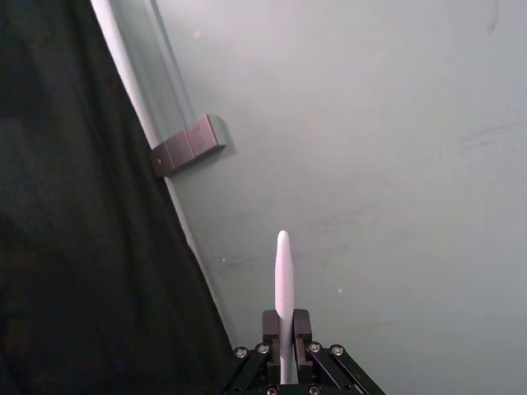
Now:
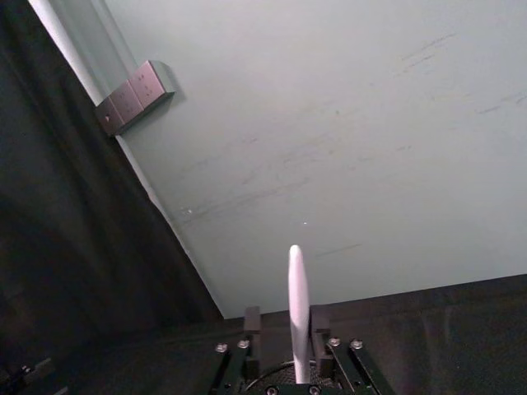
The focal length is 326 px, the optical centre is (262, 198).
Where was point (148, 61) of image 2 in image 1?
[206, 115]
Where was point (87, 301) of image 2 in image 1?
[111, 337]
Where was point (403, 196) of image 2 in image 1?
[448, 279]
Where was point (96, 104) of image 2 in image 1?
[152, 148]
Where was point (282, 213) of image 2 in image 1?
[316, 276]
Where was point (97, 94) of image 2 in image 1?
[155, 138]
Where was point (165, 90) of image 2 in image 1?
[217, 143]
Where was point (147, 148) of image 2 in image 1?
[192, 193]
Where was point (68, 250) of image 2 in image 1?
[103, 283]
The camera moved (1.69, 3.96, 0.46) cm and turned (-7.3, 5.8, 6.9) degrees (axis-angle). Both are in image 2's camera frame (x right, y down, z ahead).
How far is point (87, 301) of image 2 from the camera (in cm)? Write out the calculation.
Same point in image 1: (111, 337)
Lens distortion: small
Without the rotation = (111, 337) rotated by (7.3, -5.8, -6.9) degrees = (93, 315)
Parallax in y = 315 - 301 = 14 px
Pixels from centre = 315 - 198 = 117 px
Depth = (focal length · move down - pixels from centre · move ahead) / parallax = (326 · 3.96 - 117 · 0.46) / 14 = (1290.96 - 53.82) / 14 = 1237.14 / 14 = 88.4 cm
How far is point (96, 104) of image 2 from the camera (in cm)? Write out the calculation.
Same point in image 1: (152, 148)
Lens distortion: small
Without the rotation = (152, 148) rotated by (7.3, -5.8, -6.9) degrees = (102, 118)
Parallax in y = 118 - 104 = 14 px
Pixels from centre = 118 - 198 = -80 px
Depth = (focal length · move down - pixels from centre · move ahead) / parallax = (326 · 3.96 - (-80) · 0.46) / 14 = (1290.96 - (-36.8)) / 14 = 1327.76 / 14 = 94.8 cm
